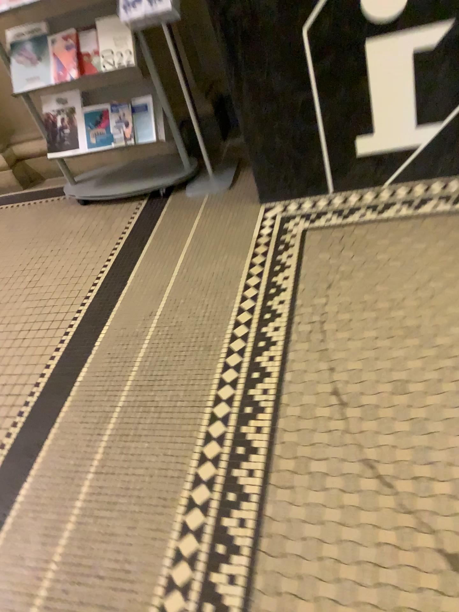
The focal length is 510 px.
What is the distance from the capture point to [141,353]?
1.71 meters

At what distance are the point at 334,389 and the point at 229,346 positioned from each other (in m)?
0.38

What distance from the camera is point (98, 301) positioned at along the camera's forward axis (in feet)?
6.52

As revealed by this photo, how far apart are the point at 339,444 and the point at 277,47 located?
52.1 inches

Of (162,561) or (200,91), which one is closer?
(162,561)

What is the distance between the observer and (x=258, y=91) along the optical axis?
1854 mm

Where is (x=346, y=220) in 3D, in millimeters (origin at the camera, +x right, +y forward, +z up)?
(444, 1894, 298)

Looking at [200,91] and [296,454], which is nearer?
[296,454]

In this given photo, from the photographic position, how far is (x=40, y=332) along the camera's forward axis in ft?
6.45

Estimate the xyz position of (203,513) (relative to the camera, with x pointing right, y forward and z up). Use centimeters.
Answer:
(-6, 123, -52)

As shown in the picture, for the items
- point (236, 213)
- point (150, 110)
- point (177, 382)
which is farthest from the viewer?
point (150, 110)

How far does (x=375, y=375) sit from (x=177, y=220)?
1.23 meters

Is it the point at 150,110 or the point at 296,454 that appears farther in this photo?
the point at 150,110

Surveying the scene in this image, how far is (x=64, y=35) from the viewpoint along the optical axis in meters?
2.19

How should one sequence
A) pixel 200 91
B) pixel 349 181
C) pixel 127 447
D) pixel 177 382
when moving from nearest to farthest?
pixel 127 447, pixel 177 382, pixel 349 181, pixel 200 91

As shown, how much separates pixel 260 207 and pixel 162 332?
0.72 m

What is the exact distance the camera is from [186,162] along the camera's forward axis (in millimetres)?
2520

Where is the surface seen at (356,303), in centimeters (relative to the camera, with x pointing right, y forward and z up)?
(40, 157, -1)

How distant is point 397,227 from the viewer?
1.78 meters

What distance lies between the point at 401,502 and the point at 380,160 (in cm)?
133

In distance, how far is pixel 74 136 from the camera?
7.99ft

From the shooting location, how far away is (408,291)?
1.54m

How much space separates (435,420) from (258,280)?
792 millimetres
